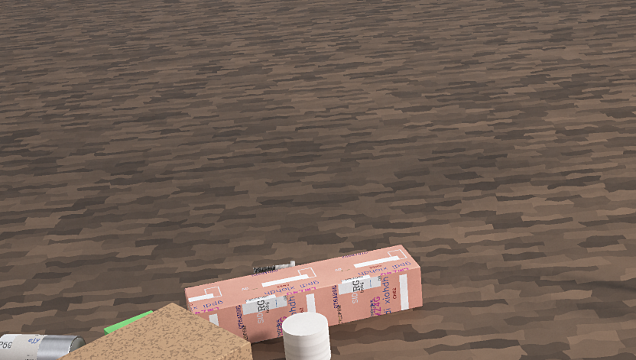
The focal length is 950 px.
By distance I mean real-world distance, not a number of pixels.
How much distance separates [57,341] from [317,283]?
0.20 metres

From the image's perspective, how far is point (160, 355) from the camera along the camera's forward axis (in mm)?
620

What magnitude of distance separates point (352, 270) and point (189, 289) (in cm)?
13.3

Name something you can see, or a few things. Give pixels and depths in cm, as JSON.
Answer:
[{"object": "bolt", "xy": [275, 267], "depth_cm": 85.4}, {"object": "cylinder", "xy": [306, 338], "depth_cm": 69.6}, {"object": "box", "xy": [311, 291], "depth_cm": 74.6}]

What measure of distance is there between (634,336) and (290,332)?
25.8 centimetres

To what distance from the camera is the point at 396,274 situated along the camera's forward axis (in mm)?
761

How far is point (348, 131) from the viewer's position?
120.4cm

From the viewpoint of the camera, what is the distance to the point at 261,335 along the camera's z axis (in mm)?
748

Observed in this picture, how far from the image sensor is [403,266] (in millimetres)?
767

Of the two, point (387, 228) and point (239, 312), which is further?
point (387, 228)

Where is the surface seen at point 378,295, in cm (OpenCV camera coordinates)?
(4.9, 9.3, 76.3)

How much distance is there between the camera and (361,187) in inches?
40.45

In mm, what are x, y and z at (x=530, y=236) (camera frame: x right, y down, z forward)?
(197, 53, 880)

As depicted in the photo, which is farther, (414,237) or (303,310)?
(414,237)

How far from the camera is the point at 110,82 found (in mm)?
1535

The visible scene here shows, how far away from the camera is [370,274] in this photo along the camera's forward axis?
76.0 cm

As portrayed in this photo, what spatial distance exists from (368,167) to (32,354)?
482 millimetres

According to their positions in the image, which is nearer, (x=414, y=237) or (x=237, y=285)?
(x=237, y=285)
